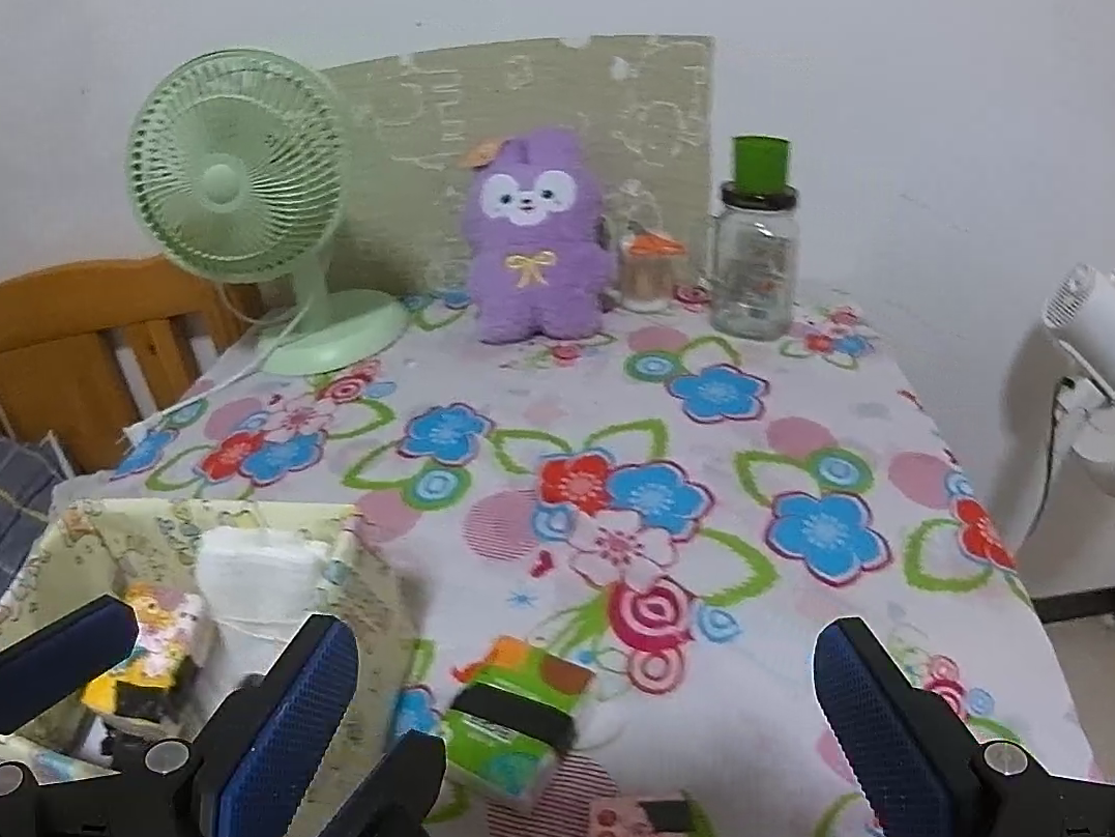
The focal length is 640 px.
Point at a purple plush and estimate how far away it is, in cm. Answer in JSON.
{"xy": [533, 235], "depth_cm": 57.0}
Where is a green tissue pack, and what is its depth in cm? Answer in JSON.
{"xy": [512, 722], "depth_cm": 26.0}
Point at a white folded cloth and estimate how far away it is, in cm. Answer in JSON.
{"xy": [259, 572], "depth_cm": 25.6}
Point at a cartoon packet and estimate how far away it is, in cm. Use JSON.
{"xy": [160, 634], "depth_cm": 25.1}
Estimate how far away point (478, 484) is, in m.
0.437
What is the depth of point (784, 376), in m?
0.530
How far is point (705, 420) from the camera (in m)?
0.482
